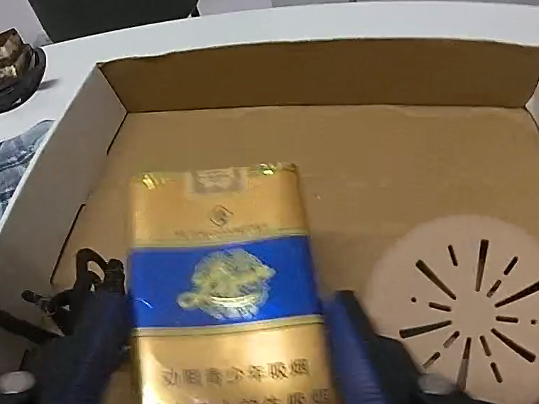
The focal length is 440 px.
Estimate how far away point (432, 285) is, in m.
0.132
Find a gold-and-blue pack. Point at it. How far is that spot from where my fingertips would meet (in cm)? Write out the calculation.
Where the fingertips would meet: at (223, 305), depth ≈ 12.9 cm
Gold-and-blue pack: at (231, 351), depth ≈ 10.7 cm
Forward = object depth - fingertip depth = 10.7 - 12.9 = -2.2 cm
Right of the fingertips ≈ 0.2 cm
Down from the fingertips ≈ 0.6 cm
Total distance = √(forward² + right² + down²) = √((-2.2)² + 0.2² + 0.6²) = 2.3 cm
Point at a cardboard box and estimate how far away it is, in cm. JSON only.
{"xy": [397, 133], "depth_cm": 19.4}
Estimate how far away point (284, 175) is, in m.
0.135
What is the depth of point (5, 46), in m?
0.335
